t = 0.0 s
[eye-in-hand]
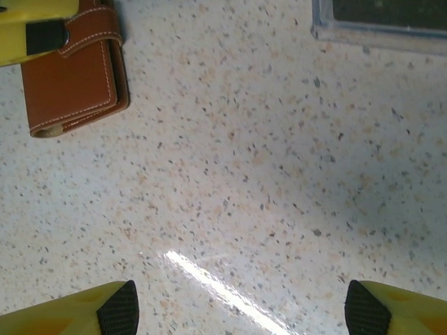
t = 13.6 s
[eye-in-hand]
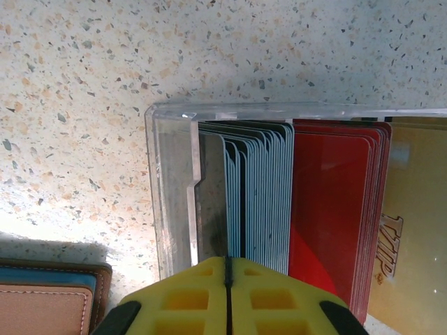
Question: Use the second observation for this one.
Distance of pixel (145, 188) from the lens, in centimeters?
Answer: approx. 14.2 cm

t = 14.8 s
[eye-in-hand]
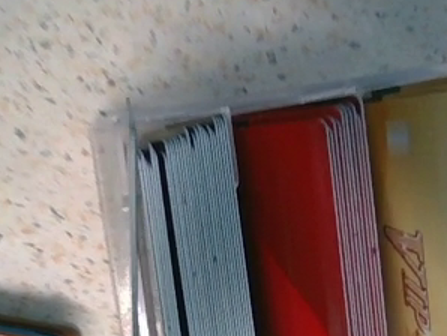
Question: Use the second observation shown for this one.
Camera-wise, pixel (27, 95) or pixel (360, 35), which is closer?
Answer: pixel (27, 95)

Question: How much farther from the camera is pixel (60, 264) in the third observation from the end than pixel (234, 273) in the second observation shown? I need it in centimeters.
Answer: 14.9 cm

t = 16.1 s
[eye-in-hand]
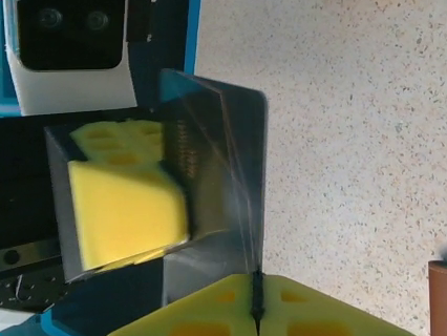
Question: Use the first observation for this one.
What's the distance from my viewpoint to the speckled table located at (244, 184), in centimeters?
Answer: approx. 17.2 cm

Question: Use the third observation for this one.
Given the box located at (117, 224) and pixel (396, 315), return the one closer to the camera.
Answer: pixel (396, 315)

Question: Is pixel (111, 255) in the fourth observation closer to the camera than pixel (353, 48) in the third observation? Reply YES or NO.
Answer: YES

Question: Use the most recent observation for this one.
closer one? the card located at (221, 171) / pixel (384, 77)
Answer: the card located at (221, 171)

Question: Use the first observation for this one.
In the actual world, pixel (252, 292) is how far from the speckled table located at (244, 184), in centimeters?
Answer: approx. 5.8 cm

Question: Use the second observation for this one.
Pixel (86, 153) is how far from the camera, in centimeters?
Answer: approx. 13.1 cm

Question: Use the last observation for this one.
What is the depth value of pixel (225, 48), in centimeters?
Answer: approx. 61.0 cm

